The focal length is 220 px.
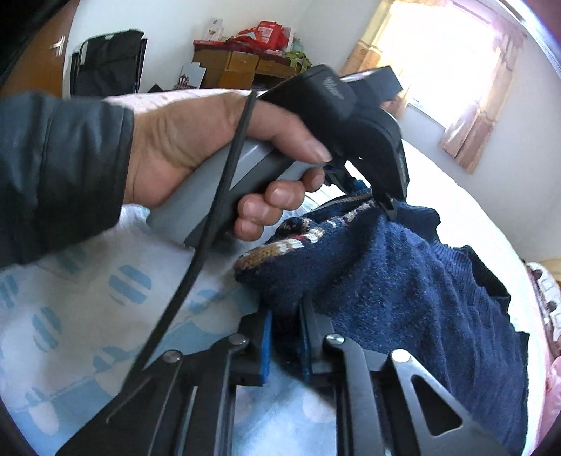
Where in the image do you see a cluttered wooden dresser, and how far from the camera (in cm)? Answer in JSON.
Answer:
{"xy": [245, 67], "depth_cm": 125.0}

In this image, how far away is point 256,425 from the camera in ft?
0.250

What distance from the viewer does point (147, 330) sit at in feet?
0.295

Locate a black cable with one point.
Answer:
(210, 228)

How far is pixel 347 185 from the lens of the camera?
0.670 feet

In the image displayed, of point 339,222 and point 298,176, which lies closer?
point 298,176

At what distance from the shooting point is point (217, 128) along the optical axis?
0.307 ft

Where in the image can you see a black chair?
[105,63]

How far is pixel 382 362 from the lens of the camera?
0.064m

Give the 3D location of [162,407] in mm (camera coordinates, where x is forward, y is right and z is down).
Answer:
(40, -33, 46)

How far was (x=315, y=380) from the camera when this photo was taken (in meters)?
0.063

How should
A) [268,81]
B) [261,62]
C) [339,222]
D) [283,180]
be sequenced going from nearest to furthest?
[283,180], [339,222], [261,62], [268,81]

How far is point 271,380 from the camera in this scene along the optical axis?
0.097 meters

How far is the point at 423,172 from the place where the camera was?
538 millimetres

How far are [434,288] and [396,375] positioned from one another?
13.6 cm

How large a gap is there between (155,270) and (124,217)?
0.056 meters

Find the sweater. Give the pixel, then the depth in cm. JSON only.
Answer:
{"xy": [403, 281], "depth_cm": 14.4}

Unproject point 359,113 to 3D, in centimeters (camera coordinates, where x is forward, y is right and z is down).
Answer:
(9.8, 4.3, -7.1)

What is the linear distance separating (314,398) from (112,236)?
0.536ft

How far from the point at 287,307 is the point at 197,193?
2.90 inches

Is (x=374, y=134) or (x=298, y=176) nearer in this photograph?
(x=374, y=134)
